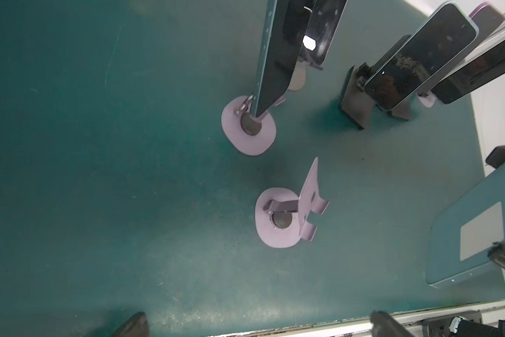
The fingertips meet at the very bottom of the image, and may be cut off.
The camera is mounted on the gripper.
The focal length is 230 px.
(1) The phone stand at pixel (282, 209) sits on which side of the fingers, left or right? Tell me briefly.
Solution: right
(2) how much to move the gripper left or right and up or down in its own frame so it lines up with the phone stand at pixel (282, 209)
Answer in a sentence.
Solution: It's 3.4 cm right and 6.3 cm down.
